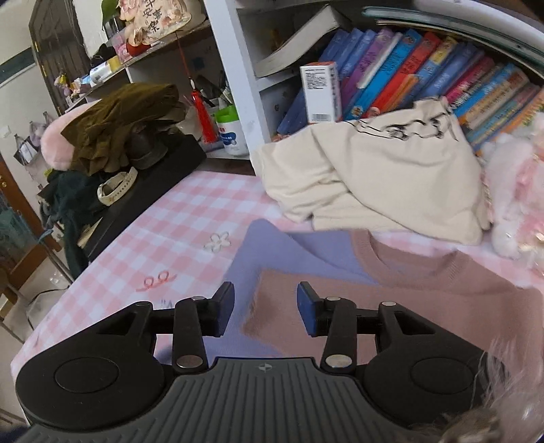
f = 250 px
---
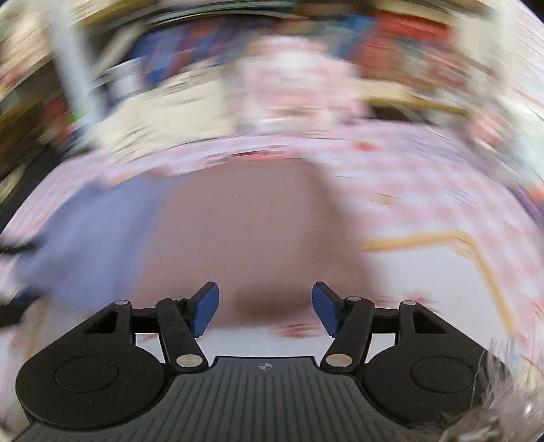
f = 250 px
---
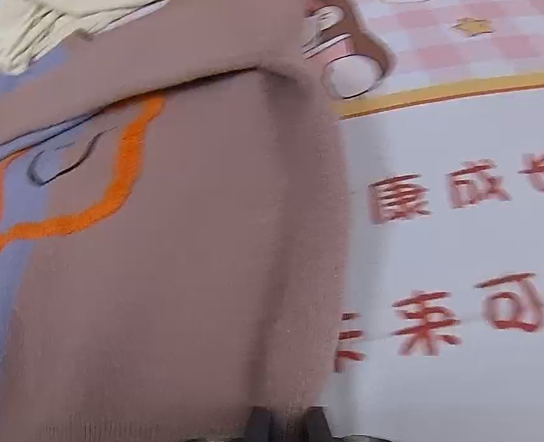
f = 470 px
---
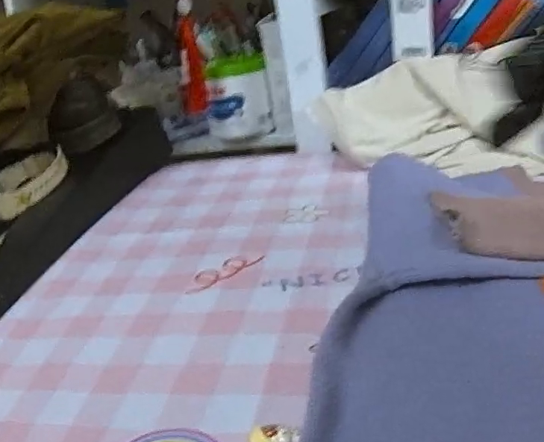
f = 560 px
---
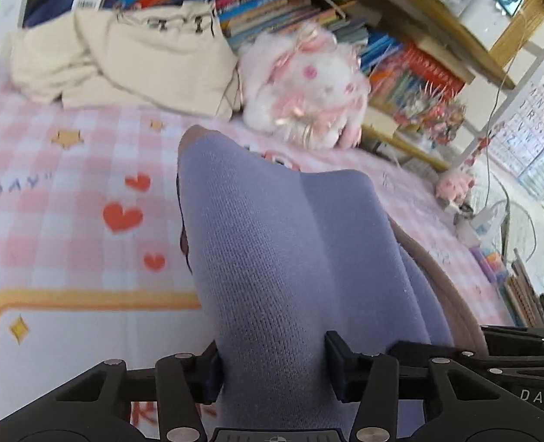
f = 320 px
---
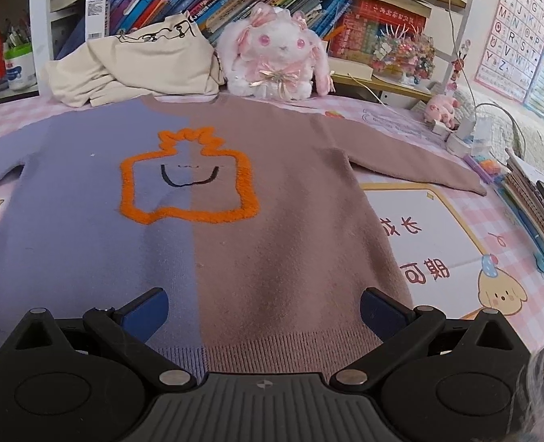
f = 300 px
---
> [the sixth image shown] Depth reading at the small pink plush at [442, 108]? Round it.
58 centimeters
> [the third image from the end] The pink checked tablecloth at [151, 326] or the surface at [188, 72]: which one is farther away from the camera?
The surface at [188, 72]
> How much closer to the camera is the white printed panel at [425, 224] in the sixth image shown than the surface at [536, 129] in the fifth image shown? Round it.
74 centimeters
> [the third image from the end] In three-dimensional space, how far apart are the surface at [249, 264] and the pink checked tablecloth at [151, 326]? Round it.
9 centimeters
